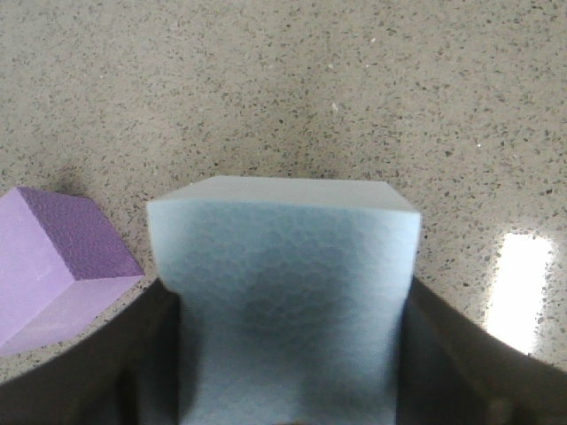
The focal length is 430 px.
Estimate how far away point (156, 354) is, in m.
0.085
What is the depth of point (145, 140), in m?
0.270
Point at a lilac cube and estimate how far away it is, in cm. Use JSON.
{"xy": [67, 265], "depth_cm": 20.2}
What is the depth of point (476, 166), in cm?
22.6
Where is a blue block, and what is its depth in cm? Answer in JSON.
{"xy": [290, 270], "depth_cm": 9.4}
